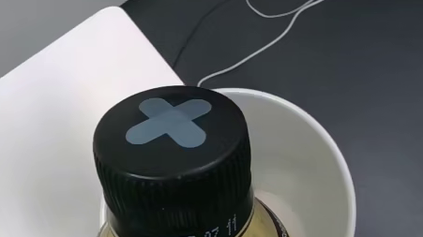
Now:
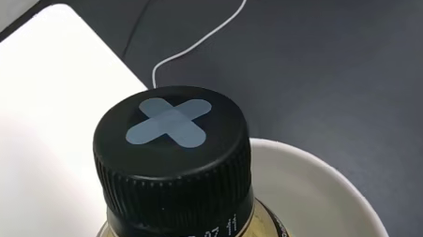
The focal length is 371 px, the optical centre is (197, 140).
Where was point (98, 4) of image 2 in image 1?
[154, 23]
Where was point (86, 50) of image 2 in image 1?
[132, 44]
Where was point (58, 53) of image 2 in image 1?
[108, 46]
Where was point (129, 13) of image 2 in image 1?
[181, 32]
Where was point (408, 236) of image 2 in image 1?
out of view
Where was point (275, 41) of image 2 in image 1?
[317, 63]
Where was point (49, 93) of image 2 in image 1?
[96, 77]
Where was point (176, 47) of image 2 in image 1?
[222, 64]
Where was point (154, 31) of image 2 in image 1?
[202, 49]
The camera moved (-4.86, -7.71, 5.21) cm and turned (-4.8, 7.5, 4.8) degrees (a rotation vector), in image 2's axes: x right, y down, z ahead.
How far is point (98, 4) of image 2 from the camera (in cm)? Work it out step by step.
Same point in image 1: (154, 23)
Lens distortion: small
Corrected for the turn = (154, 23) rotated by (4.8, -7.5, -4.8) degrees = (90, -9)
Parallax in y = -9 - 4 = -13 px
Pixels from centre = -9 - 140 = -149 px
Depth = (focal length * move down - pixels from centre * move ahead) / parallax = (371 * (-7.71) - (-149) * 5.21) / (-13) = (-2860.41 - (-776.29)) / (-13) = -2084.12 / (-13) = 160.3 cm
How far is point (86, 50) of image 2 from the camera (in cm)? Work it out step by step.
Same point in image 1: (132, 44)
Lens distortion: small
Corrected for the turn = (132, 44) rotated by (4.8, -7.5, -4.8) degrees = (68, 14)
Parallax in y = 14 - 50 = -36 px
Pixels from centre = 14 - 140 = -126 px
Depth = (focal length * move down - pixels from centre * move ahead) / parallax = (371 * (-7.71) - (-126) * 5.21) / (-36) = (-2860.41 - (-656.46)) / (-36) = -2203.95 / (-36) = 61.2 cm
